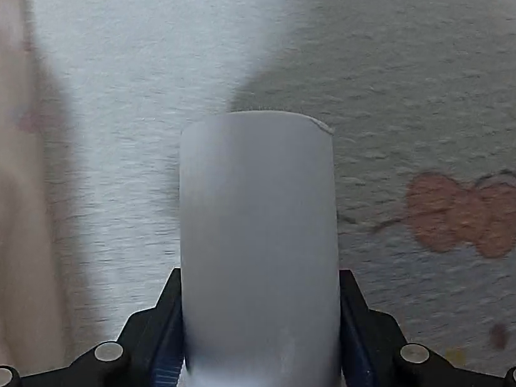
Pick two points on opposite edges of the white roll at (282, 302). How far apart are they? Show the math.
Real span ≈ 4.0 cm
Endpoints: (183, 306), (338, 300)
Span in pixels = √((338 − 183)² + (306 − 300)²) = 155 px
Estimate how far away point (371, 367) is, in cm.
7.5
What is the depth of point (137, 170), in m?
0.15
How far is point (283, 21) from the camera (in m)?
0.15
